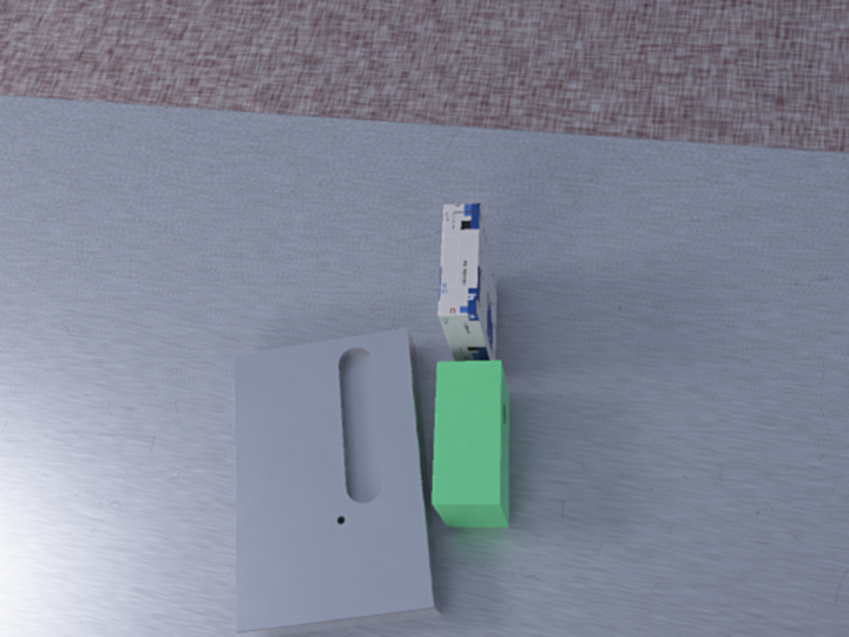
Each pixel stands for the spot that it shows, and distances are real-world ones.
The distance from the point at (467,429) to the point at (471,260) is 4 inches.
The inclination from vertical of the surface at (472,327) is 0 deg.
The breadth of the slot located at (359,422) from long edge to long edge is 1 inch.
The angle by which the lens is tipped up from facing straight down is 26 deg.
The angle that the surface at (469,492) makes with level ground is 0 deg.
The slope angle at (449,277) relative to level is 0 deg.
